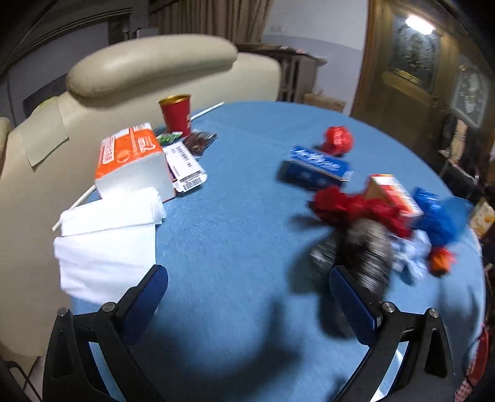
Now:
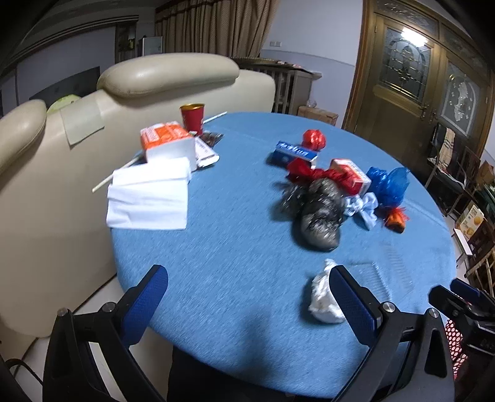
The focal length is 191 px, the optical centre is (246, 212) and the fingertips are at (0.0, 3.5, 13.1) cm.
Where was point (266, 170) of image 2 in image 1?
[278, 193]
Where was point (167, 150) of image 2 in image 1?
[127, 176]
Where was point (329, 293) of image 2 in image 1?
out of view
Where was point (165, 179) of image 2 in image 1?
[125, 227]
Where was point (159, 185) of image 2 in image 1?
[118, 237]
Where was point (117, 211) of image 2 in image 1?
[70, 276]
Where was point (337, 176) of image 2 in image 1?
[387, 211]
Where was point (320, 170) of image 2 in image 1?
[359, 199]
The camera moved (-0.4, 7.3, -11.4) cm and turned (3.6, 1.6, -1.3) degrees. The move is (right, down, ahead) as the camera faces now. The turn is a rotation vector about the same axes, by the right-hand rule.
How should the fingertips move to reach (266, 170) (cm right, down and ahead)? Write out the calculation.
Match in image 1: (278, 193)
Lens distortion: small
Without the rotation = (278, 193) rotated by (-3.6, -1.6, 1.3) degrees = (273, 206)
Parallax in y = 206 - 170 = 36 px
Pixels from centre = 206 - 212 = -6 px
Depth = (focal length × move down - pixels from centre × move ahead) / parallax = (191 × 7.3 - (-6) × (-11.4)) / 36 = (1394.3 - 68.4) / 36 = 1325.9 / 36 = 36.8 cm
Right of the camera = (x - centre x) × depth / focal length = (266 - 246) × 36.8 / 191 = 3.9 cm
Down from the camera = (y - centre y) × depth / focal length = (170 - 212) × 36.8 / 191 = -8.1 cm
Offset = (right, down, depth) - fingertips = (3.9, -8.1, 36.8) - (0.0, 3.5, 13.1) = (3.9, -11.6, 23.7) cm
Is that point where the fingertips would close? no
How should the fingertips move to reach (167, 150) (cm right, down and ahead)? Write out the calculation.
Match in image 1: (127, 176)
Lens distortion: too large to triangulate
Estimated depth ≈ 28.4 cm
Right of the camera ≈ -13.0 cm
Down from the camera ≈ -10.2 cm
Offset = (right, down, depth) - fingertips = (-13.0, -10.2, 28.4) - (0.0, 3.5, 13.1) = (-13.0, -13.7, 15.3) cm
Is that point where the fingertips would close? no
